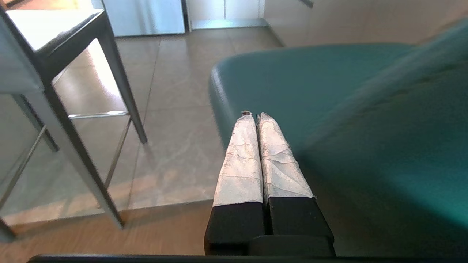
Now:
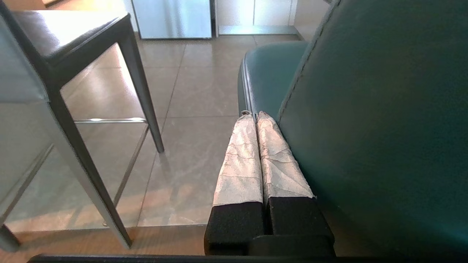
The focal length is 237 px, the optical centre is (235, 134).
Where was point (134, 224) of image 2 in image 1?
[124, 207]
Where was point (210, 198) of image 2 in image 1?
[194, 179]
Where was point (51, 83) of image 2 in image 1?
[44, 74]
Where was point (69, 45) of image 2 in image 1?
[54, 41]
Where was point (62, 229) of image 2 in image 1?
[55, 218]
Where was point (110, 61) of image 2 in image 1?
[84, 60]
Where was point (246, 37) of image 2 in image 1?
[219, 30]
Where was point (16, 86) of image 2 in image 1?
[14, 78]
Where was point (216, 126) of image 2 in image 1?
[195, 115]
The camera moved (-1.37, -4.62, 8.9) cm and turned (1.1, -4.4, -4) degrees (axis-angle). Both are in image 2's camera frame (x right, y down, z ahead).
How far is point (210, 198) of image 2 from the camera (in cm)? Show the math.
Same point in image 1: (194, 179)
Lens distortion: small
Corrected for the turn = (194, 179) rotated by (-1.1, 4.4, 4) degrees = (209, 181)
Shift in y = 181 − 198 = -17 px
Pixels from centre = 181 − 134 = 47 px
Depth = (focal length × move down − pixels from centre × move ahead) / shift = (237 × (-4.62) − 47 × 8.9) / (-17) = (-1094.94 − 418.3) / (-17) = -1513.24 / (-17) = 89.0 cm
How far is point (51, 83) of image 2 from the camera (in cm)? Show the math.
Same point in image 1: (44, 74)
Lens distortion: too large to triangulate
Depth ≈ 41.1 cm
